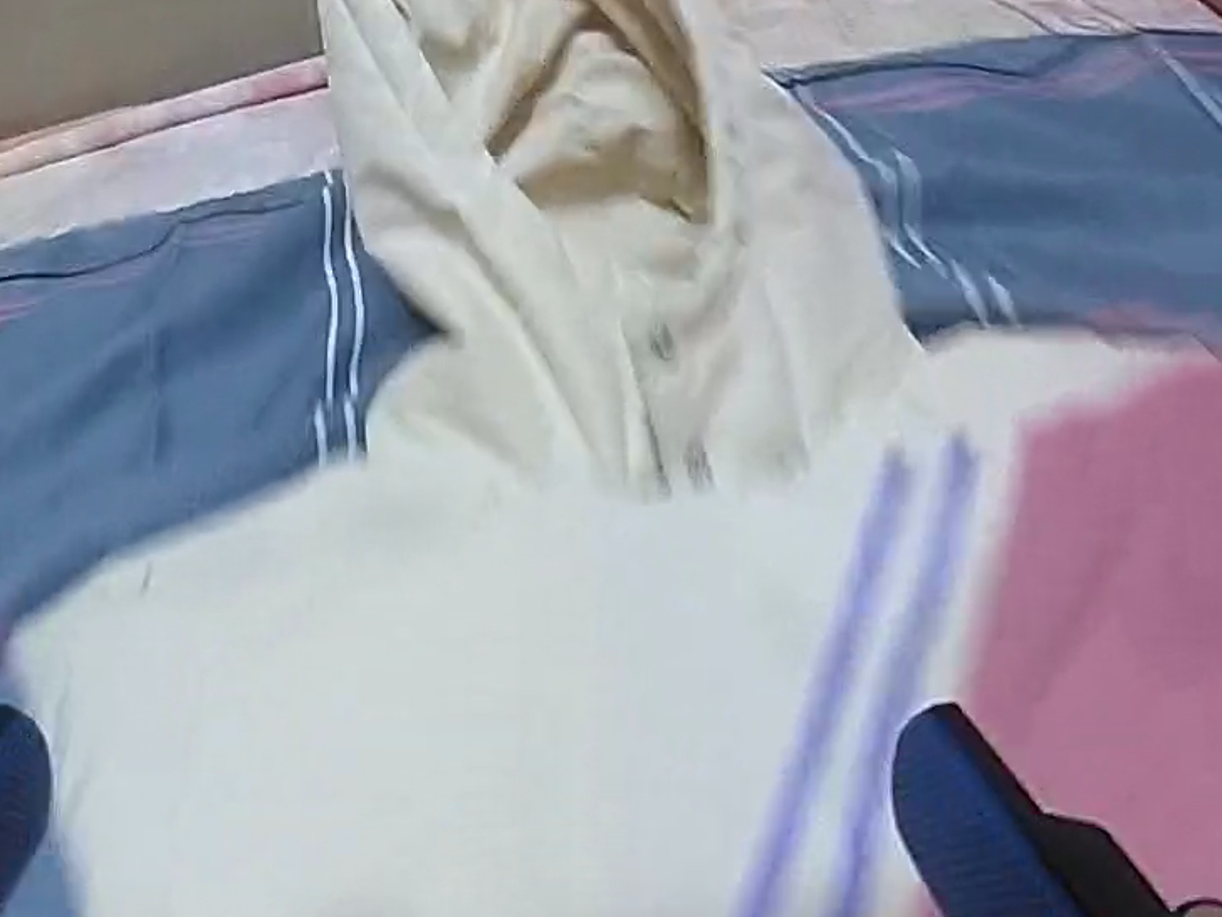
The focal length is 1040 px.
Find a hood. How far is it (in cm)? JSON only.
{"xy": [551, 138], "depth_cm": 46.8}
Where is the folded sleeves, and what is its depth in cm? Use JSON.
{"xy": [633, 780], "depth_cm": 23.7}
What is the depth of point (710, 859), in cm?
22.1
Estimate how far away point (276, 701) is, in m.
0.279
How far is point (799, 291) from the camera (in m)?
0.377
